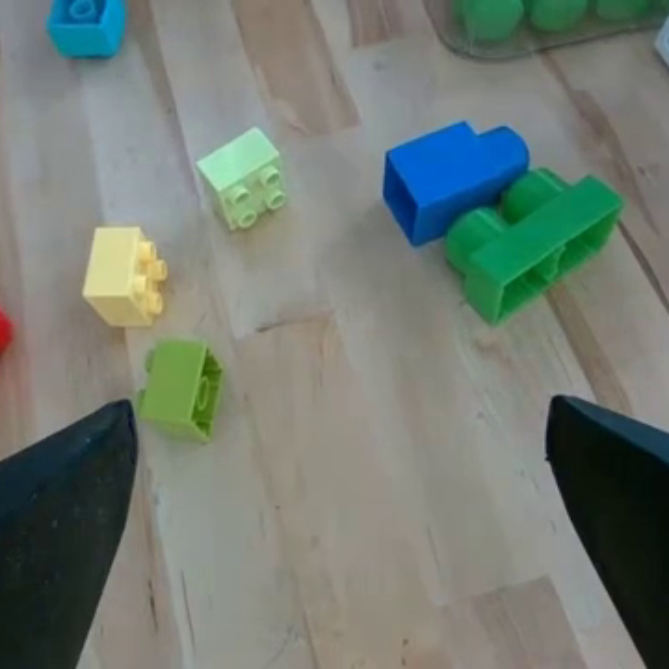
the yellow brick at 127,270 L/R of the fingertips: Left.
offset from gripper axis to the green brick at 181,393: Left by 5 centimetres, then down by 4 centimetres.
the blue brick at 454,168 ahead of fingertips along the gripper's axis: 16 centimetres.
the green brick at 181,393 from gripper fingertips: 12 centimetres.
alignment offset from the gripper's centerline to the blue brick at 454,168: Right by 5 centimetres, then up by 3 centimetres.
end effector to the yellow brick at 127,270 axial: 14 centimetres.
